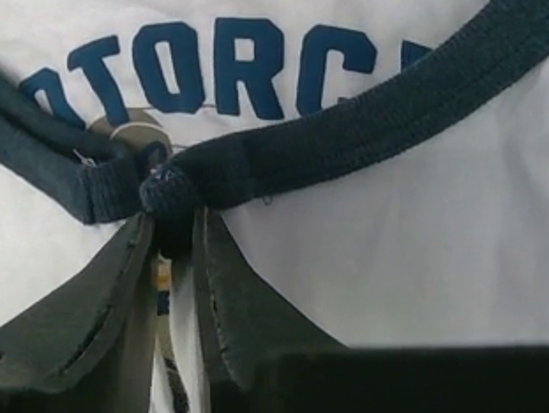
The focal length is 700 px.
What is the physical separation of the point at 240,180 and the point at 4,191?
0.309 ft

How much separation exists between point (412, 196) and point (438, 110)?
24mm

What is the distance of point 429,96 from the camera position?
0.169 m

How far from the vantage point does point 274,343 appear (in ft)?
0.269

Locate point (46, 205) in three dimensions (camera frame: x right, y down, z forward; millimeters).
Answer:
(-74, 0, 222)

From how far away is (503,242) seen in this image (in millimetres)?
177

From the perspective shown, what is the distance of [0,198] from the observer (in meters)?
0.229

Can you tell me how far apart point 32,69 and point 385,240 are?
0.396 feet

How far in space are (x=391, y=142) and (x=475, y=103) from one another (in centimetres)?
2.2

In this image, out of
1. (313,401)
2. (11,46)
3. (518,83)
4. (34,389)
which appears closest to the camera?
(313,401)

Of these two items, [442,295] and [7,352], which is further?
[442,295]

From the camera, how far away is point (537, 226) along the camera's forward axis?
0.173m

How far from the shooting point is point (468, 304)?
183 millimetres

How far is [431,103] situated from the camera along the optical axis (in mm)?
169

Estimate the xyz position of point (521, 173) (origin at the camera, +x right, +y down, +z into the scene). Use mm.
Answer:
(58, -8, 171)

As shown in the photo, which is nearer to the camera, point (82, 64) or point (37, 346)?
point (37, 346)

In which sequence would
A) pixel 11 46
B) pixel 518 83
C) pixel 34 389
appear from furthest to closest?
pixel 11 46 > pixel 518 83 > pixel 34 389

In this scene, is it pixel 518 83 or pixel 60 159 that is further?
pixel 60 159

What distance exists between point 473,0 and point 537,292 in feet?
0.232

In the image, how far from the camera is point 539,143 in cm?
16.8

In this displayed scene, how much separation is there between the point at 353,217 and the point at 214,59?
57mm

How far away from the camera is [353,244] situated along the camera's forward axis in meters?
0.189

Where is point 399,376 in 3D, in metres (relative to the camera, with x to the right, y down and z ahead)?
(0.006, 0.008, 0.035)
